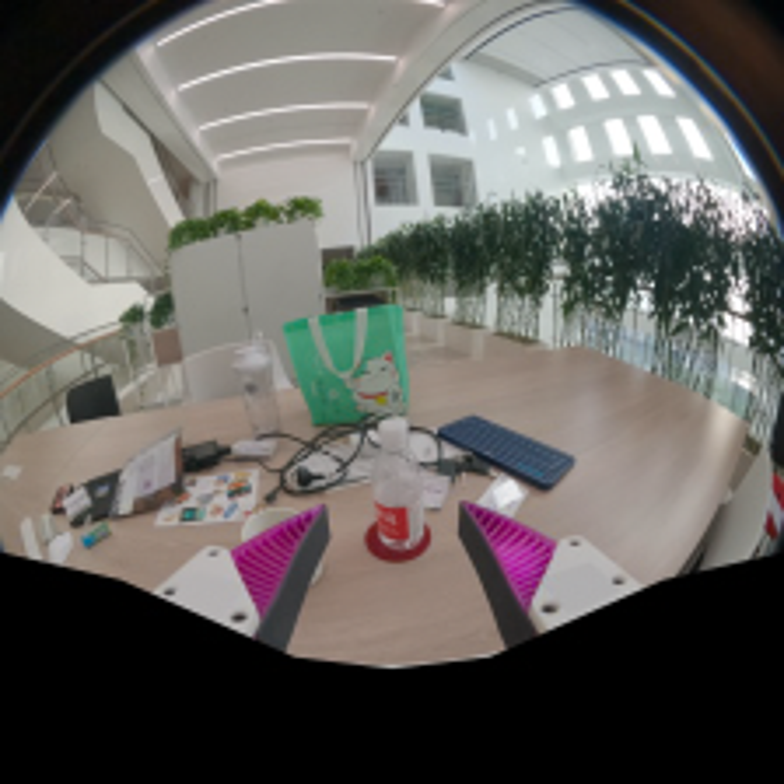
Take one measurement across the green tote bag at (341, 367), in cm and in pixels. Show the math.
Actual size: about 23.6 cm
Edges: (299, 375), (403, 357)
Size in pixels = sqrt((403 - 299)^2 + (375 - 357)^2) = 106 px
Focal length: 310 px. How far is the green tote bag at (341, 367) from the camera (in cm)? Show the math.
Distance = focal length * actual size / size in pixels = 310 * 23.6 / 106 = 69.0 cm
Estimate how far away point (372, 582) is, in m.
0.309
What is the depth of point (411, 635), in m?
0.236
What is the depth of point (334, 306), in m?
2.876
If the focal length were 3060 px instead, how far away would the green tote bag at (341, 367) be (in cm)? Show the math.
Distance = focal length * actual size / size in pixels = 3060 * 23.6 / 106 = 681.3 cm
